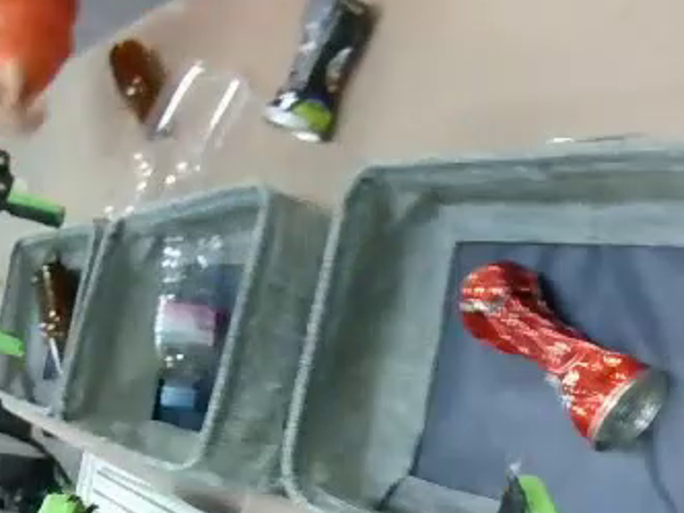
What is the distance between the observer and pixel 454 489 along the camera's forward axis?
456 mm

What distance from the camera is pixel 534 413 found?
0.432m

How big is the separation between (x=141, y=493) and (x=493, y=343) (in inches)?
28.01

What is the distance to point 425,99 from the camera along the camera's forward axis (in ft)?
1.883

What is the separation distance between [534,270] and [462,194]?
2.75 inches

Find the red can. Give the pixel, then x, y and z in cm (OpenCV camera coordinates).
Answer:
(561, 353), at (11.7, 5.0, 38.4)

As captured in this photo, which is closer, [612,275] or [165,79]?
[612,275]

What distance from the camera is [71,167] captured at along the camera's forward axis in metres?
1.074

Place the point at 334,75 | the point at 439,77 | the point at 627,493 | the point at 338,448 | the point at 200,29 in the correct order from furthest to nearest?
the point at 200,29 > the point at 334,75 > the point at 439,77 > the point at 338,448 > the point at 627,493

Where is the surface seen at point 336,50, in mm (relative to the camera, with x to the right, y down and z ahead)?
(-3, -176, 626)

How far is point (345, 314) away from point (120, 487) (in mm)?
693

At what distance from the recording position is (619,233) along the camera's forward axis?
418 mm

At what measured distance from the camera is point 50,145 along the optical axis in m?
1.166

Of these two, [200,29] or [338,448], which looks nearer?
[338,448]

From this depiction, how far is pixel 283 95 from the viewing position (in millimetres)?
620

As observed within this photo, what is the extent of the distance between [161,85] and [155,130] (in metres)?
0.065

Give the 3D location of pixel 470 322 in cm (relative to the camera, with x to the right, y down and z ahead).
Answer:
(7.6, 3.8, 43.6)

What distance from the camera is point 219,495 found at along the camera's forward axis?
2.065 ft
